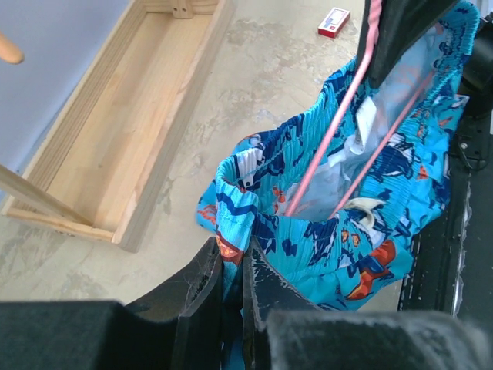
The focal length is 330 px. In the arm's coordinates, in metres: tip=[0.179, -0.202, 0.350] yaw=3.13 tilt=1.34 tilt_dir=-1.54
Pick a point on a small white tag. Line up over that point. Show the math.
Small white tag: at (366, 113)
Spot straight below the gripper: (234, 244)
Offset right in the image ≈ 0.077 m
Offset up in the image ≈ 0.096 m
Image right, in the arm's axes = (cos(yaw), sin(yaw)) = (cos(3.13), sin(3.13)) = (-1.000, 0.012)
Image up, in the arm's axes = (-sin(yaw), cos(yaw)) = (-0.012, -1.000)
Move = offset right * image right + offset up * image up = 0.077 * (-1.000, 0.012) + 0.096 * (-0.012, -1.000) = (-0.078, -0.095) m
New position = tip + move = (0.179, -0.202) + (-0.078, -0.095) = (0.101, -0.297) m
Length of the move = sqrt((-0.078)^2 + (-0.095)^2) = 0.123 m
Already lined up (within 0.02 m)? 0.123 >= 0.02, so no
